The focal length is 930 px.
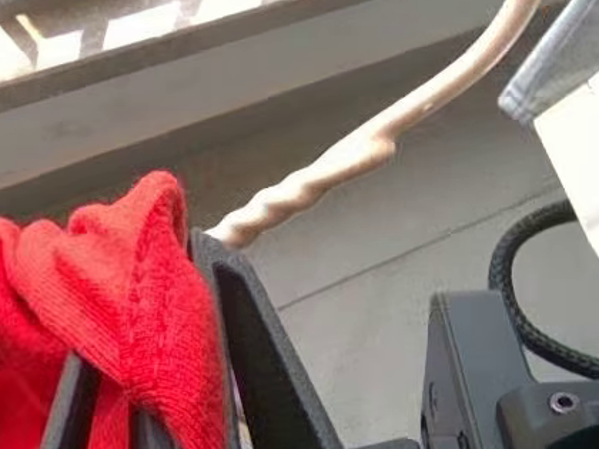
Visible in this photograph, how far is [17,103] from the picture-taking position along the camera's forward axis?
906 mm

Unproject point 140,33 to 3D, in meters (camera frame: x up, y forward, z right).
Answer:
(0.197, 0.964, -0.167)

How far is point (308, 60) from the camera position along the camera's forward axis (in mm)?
1232

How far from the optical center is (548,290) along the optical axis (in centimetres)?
131.8

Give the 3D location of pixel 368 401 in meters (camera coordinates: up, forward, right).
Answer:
(-0.214, 1.144, 0.077)

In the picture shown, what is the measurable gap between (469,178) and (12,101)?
701 mm

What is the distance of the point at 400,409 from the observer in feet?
3.788

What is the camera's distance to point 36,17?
0.928m

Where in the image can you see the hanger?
[461, 73]

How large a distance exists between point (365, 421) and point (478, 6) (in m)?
0.607

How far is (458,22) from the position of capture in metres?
1.388

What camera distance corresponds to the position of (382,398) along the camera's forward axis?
3.783ft

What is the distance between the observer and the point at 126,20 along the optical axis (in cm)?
96.7
